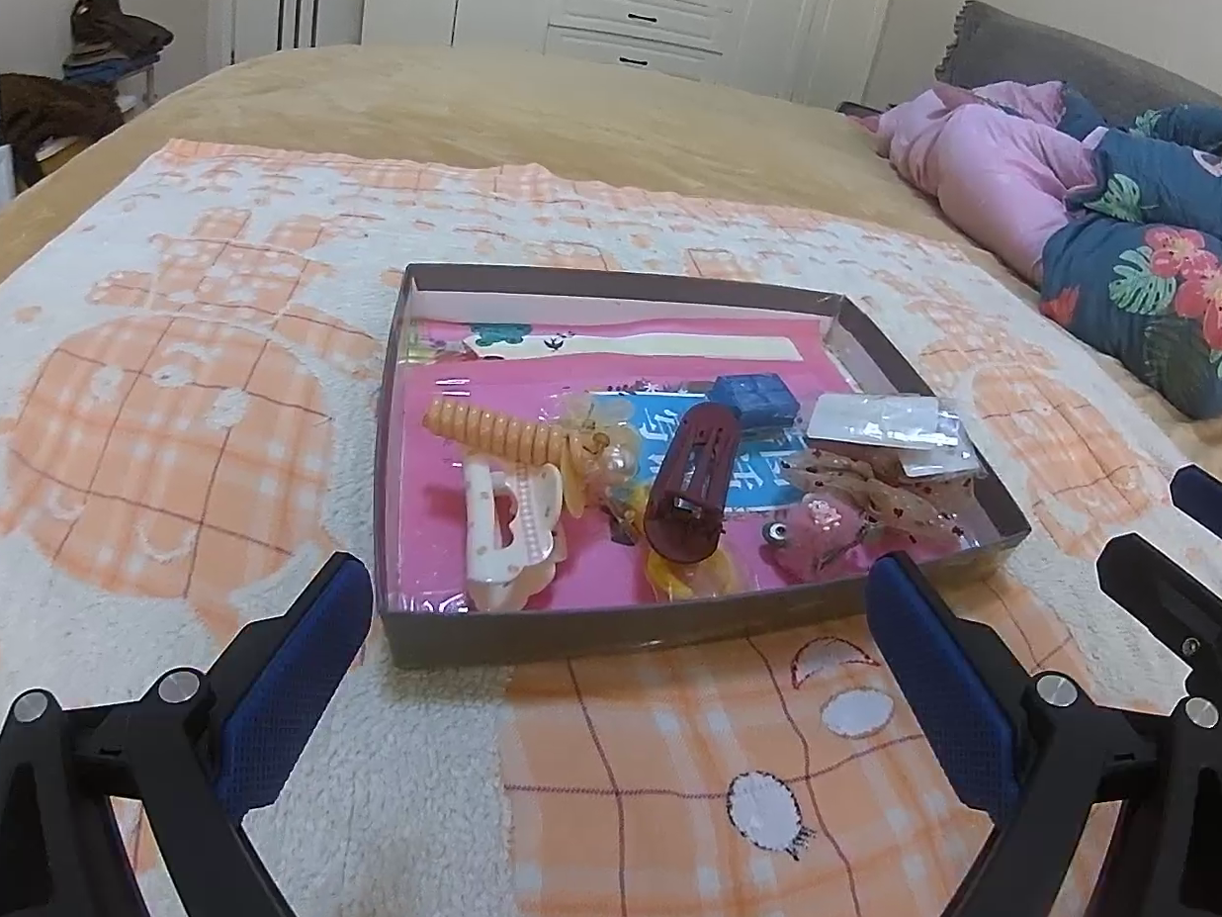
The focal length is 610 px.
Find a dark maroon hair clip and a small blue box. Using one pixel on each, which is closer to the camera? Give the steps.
Dark maroon hair clip: pixel (694, 494), depth ≈ 24.4 cm
Small blue box: pixel (753, 398), depth ≈ 31.6 cm
Depths: 24.4 < 31.6
Closer to the camera: dark maroon hair clip
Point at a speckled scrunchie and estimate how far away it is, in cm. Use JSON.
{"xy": [874, 492], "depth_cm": 27.4}
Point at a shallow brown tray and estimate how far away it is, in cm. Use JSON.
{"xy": [933, 398], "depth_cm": 30.6}
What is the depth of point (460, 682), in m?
0.190
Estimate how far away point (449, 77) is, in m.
1.045
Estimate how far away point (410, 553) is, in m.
0.229
